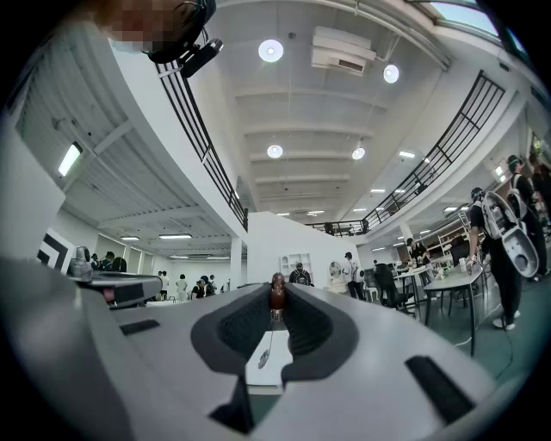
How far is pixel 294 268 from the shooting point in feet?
14.38

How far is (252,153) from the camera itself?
6.14 metres

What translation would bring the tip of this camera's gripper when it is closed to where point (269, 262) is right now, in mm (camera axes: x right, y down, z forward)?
(-258, 1462, 4490)

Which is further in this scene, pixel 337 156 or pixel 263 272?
pixel 337 156

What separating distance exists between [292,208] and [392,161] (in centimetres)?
765.9

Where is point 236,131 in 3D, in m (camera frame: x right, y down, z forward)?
(-1.528, -3.343, 4.191)

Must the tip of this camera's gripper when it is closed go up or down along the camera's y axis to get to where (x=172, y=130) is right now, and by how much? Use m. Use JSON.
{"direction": "up", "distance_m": 1.236}

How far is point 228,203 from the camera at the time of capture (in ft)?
12.26

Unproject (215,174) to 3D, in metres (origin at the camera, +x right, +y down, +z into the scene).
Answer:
(-1.509, -1.135, 2.918)

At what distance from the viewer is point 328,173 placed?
24.975 ft

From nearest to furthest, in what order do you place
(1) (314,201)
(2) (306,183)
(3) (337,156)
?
1. (3) (337,156)
2. (2) (306,183)
3. (1) (314,201)

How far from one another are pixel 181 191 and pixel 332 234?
7332 millimetres

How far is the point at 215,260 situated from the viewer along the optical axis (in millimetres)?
6671

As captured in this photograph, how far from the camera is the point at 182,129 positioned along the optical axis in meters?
1.47

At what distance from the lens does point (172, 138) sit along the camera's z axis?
1244 mm

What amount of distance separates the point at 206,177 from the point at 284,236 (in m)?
3.55

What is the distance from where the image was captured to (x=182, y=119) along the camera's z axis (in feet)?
5.32

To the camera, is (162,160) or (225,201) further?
(225,201)

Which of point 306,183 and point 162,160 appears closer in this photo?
point 162,160

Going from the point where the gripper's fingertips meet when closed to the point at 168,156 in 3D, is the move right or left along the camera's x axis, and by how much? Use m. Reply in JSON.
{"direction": "left", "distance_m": 1.348}

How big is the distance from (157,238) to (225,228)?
13.001ft

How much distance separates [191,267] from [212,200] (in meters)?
6.09

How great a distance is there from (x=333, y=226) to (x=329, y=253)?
3.43 meters

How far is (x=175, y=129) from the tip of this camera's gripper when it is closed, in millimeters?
2216

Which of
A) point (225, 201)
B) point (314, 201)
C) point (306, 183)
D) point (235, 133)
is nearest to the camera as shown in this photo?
point (225, 201)

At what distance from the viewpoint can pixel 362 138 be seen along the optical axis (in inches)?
206.32

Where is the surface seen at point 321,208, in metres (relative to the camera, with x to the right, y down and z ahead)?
(3.809, -1.086, 10.805)
